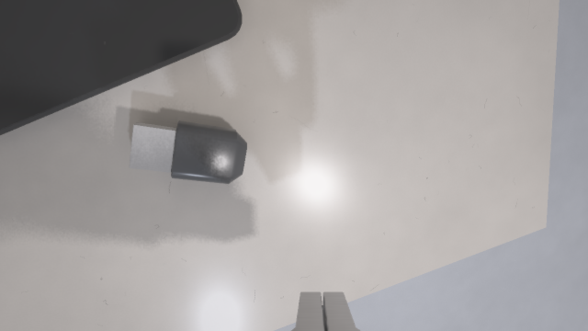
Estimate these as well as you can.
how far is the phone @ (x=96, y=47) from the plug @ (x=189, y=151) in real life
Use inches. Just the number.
2.2
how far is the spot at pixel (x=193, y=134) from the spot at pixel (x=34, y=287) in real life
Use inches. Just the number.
4.3
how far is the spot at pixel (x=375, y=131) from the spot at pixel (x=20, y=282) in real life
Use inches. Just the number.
7.6
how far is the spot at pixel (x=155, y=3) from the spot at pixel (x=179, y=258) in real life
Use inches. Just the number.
4.9
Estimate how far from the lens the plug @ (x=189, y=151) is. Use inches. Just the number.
6.0
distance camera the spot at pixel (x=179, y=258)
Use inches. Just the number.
7.2
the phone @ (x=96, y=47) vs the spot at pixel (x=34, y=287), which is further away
spot at pixel (x=34, y=287)
